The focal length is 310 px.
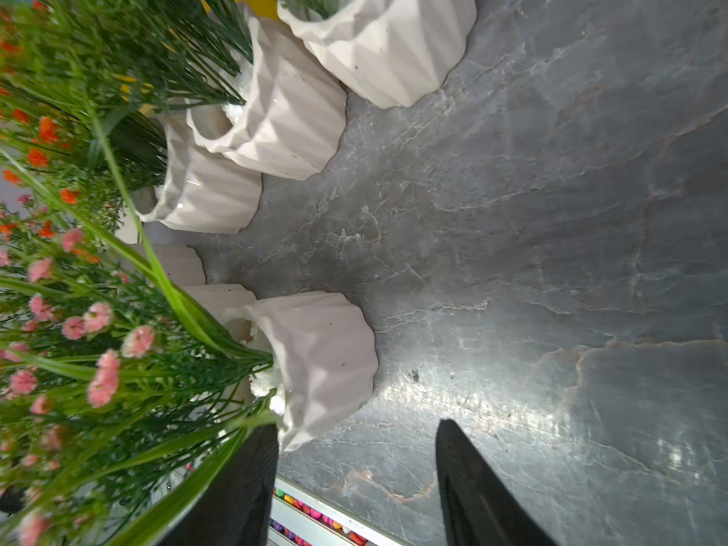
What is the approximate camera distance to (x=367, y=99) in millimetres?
203

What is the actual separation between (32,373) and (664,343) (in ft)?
0.964

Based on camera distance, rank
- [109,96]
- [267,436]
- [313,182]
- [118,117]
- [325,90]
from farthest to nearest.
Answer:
[313,182] > [325,90] > [118,117] > [109,96] > [267,436]

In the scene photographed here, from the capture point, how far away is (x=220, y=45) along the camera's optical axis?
16.3 centimetres

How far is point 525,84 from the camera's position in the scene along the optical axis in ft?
0.549

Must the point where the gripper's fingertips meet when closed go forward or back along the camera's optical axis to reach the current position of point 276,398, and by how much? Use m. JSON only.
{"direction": "forward", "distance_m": 0.074}

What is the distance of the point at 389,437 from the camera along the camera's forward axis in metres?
0.217

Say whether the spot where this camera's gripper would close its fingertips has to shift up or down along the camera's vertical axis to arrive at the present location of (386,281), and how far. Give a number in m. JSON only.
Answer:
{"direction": "up", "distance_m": 0.043}

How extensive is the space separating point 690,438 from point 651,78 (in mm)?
150

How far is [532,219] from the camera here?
168mm

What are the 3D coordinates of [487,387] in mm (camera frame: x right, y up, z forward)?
(71, -62, 182)

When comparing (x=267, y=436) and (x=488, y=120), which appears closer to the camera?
(x=267, y=436)

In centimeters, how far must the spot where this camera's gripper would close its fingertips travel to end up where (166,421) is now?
8.7

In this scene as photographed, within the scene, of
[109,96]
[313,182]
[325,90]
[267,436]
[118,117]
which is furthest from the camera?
[313,182]

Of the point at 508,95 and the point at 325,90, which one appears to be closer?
the point at 508,95

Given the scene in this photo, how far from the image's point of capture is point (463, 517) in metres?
0.080

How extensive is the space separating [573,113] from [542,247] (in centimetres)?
6.4

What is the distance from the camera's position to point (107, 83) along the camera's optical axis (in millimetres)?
130

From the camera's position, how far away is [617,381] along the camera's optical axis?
151 millimetres

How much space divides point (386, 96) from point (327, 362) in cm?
15.7

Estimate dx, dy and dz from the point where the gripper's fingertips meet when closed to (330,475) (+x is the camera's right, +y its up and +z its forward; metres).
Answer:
(-0.025, -0.102, 0.150)

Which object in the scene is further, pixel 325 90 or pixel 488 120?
pixel 325 90

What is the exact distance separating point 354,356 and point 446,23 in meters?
0.181

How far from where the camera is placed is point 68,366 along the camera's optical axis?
117 millimetres

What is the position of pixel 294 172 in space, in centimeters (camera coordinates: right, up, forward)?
(-5.4, 7.2, 23.2)

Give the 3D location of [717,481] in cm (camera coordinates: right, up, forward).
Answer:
(14.8, -8.2, 13.5)

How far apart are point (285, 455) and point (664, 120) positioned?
1.065 feet
